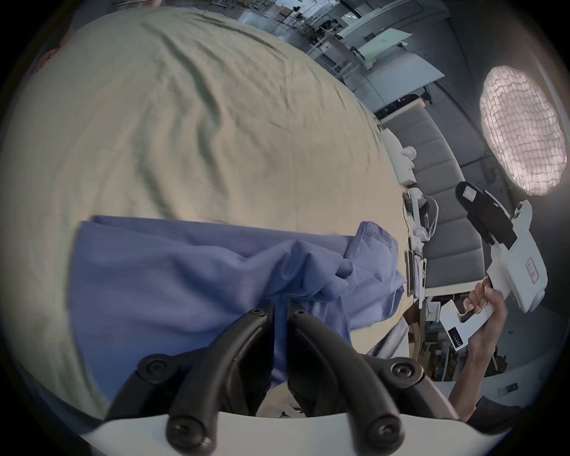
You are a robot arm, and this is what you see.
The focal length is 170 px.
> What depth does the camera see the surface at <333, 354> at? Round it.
around 5 cm
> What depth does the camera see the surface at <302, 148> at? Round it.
around 24 cm
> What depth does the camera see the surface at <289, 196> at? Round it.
around 20 cm
